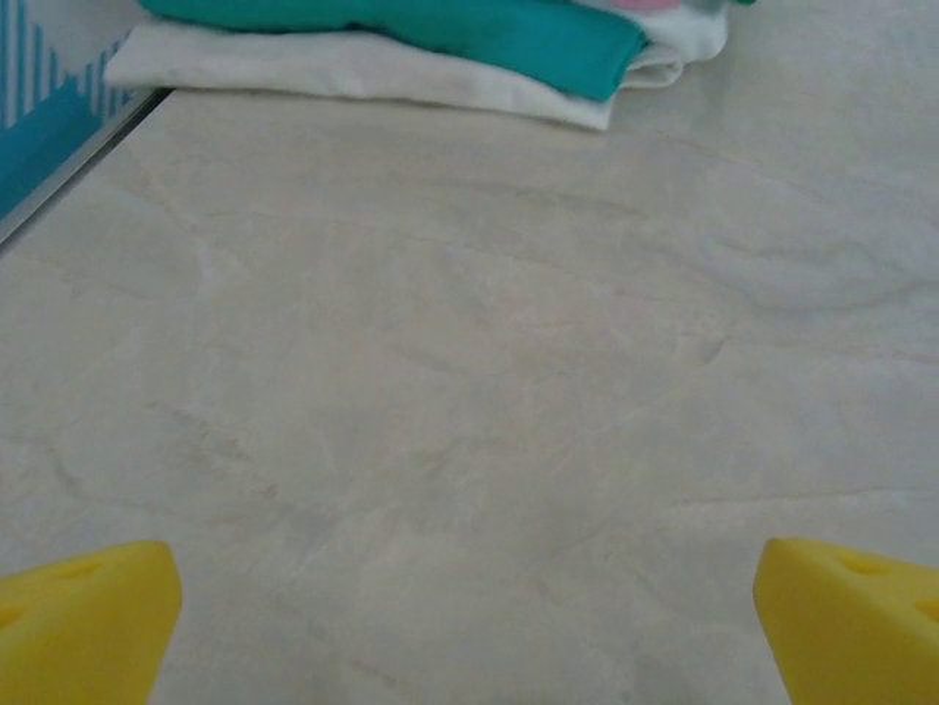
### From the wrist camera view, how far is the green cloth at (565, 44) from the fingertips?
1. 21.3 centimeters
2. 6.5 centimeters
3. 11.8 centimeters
1.

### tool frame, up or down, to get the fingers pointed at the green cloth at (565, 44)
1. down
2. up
2.

